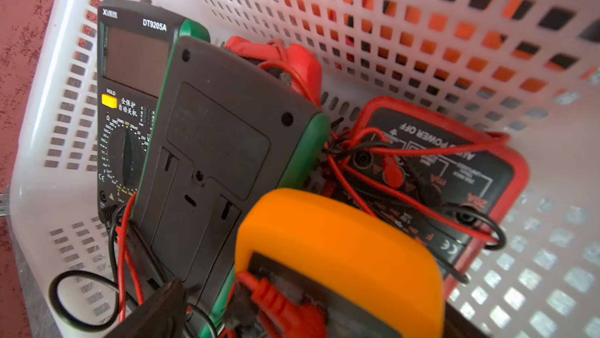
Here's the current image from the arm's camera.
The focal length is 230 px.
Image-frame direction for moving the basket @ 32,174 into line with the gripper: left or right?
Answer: right
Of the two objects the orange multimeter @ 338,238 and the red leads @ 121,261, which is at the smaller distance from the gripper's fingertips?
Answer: orange multimeter
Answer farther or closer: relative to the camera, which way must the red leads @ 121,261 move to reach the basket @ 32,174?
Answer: farther
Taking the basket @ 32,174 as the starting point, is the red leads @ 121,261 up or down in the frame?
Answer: down
